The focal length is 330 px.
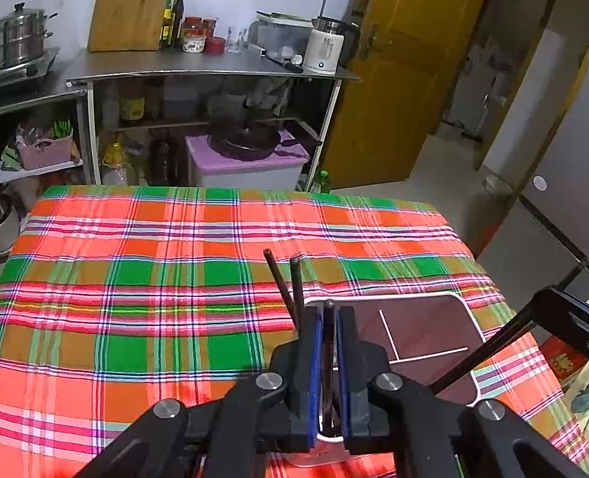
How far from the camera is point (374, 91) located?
5.059 feet

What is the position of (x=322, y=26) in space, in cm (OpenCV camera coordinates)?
(9.0, -85.7, 113.2)

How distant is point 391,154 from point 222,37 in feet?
4.09

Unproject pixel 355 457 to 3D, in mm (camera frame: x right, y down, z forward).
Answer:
(53, 214, 267)

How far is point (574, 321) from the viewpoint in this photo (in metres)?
0.10

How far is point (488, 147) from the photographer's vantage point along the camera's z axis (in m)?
2.69

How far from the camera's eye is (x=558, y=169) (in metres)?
0.88

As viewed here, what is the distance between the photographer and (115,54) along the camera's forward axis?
1046 millimetres

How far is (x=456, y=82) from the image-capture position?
3010mm

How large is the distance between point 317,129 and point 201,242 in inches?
49.11

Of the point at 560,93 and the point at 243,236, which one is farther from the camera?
the point at 560,93

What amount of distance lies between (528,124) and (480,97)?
1.25 metres

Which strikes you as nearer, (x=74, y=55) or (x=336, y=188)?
(x=74, y=55)

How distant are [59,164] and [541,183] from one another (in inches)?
68.70

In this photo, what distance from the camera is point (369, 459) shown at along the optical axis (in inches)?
10.47

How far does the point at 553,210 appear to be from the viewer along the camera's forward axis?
3.037 feet

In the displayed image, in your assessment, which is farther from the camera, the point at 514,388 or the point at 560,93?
the point at 560,93

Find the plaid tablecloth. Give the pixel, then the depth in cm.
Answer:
[121,285], 34.9 cm
